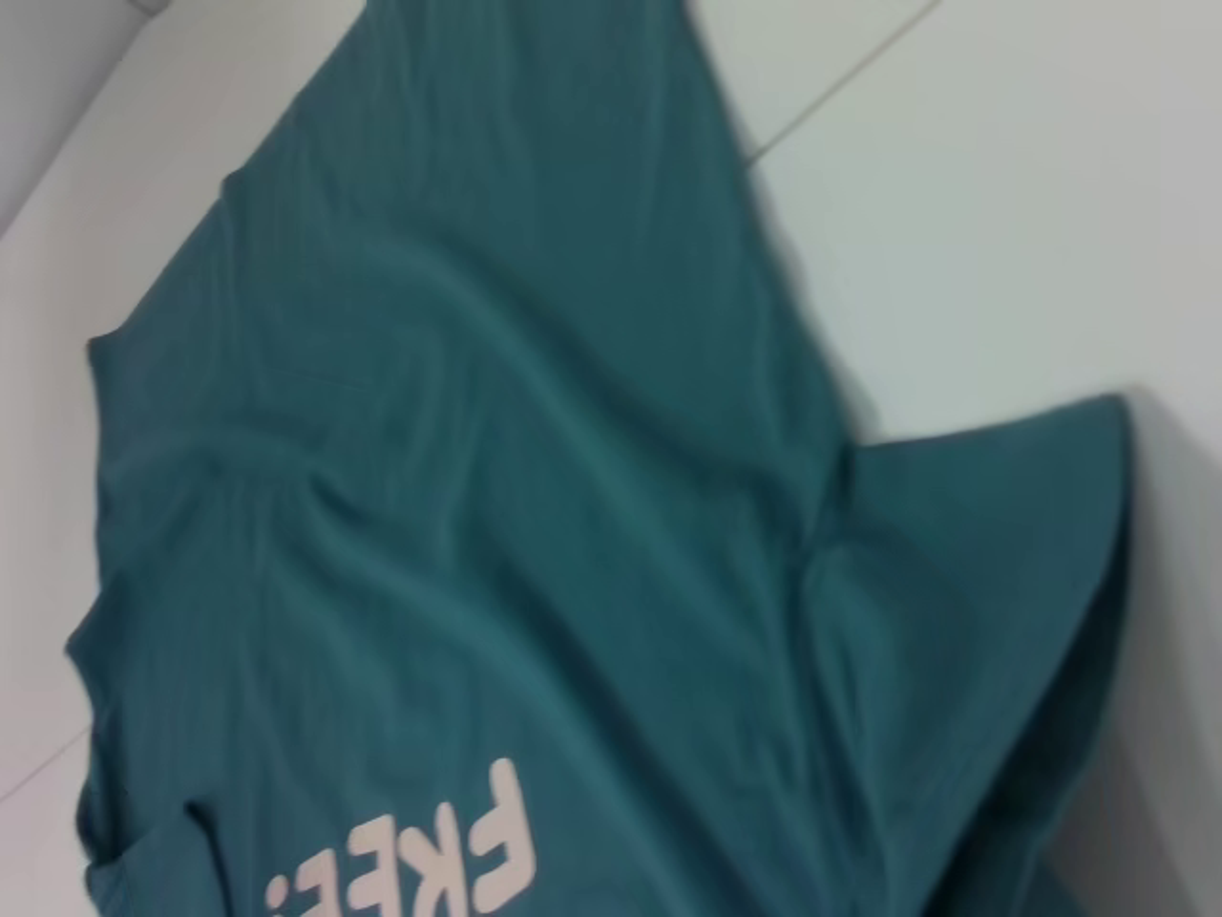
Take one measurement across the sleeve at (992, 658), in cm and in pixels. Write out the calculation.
Actual span ≈ 8.0 cm
Opposite edges: (818, 658), (1114, 658)
Span in the image = 1114 − 818 = 296 px
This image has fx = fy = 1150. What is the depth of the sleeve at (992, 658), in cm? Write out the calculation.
Distance = focal length × actual span / span in the image = 1150 × 8.0 / 296 = 31.1 cm
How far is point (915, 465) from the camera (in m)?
0.329
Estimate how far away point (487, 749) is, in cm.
42.6
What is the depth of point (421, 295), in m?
0.544
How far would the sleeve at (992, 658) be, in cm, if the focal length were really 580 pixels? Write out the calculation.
Distance = focal length × actual span / span in the image = 580 × 8.0 / 296 = 15.7 cm
